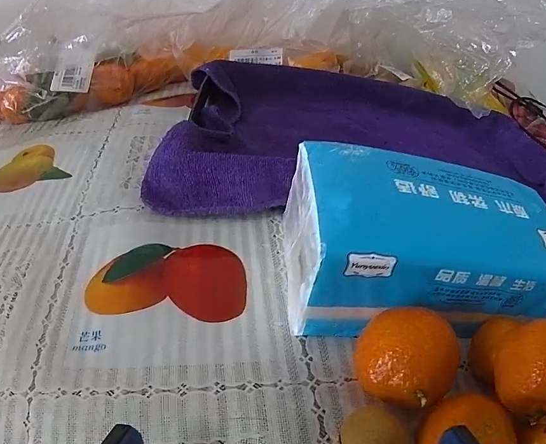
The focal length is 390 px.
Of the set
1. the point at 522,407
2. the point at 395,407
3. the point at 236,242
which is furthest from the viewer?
the point at 236,242

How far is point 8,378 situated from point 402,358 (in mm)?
167

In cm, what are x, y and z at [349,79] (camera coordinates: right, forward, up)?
(7.5, 38.4, 15.1)

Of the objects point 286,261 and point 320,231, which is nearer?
point 320,231

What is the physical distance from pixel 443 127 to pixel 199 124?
26.9 cm

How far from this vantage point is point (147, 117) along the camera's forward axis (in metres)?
0.330

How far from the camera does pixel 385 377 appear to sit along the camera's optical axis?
0.428 ft

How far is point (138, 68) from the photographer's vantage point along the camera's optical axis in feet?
1.221

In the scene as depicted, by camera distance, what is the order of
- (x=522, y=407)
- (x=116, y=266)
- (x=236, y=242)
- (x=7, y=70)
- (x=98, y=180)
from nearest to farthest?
1. (x=522, y=407)
2. (x=116, y=266)
3. (x=236, y=242)
4. (x=98, y=180)
5. (x=7, y=70)

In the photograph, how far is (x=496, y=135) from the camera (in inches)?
15.16

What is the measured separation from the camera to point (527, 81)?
53.4cm

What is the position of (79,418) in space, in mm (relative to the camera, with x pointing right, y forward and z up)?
(-79, 127, -73)

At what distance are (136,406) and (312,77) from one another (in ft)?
1.123

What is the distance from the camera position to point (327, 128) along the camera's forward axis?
34.2cm

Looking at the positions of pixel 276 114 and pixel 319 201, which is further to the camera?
pixel 276 114

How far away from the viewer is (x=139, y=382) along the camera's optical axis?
14.4 centimetres

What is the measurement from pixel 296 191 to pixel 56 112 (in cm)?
27.7

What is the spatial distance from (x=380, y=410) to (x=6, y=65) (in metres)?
0.398

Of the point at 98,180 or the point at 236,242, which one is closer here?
the point at 236,242

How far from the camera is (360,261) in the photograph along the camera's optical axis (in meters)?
0.137

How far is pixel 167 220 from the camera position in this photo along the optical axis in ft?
0.737

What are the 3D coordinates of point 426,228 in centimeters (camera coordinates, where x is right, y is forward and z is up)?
(6.1, 15.0, -0.1)

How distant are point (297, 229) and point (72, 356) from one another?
117 mm
